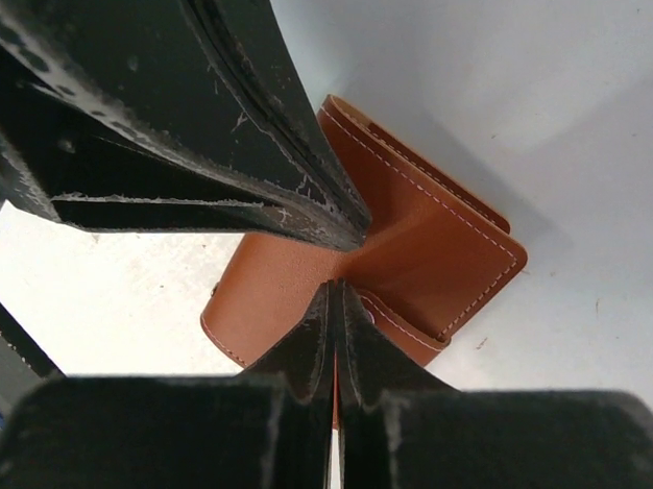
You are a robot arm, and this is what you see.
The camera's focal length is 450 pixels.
Prompt: Is the wallet further left than the gripper is?
Response: No.

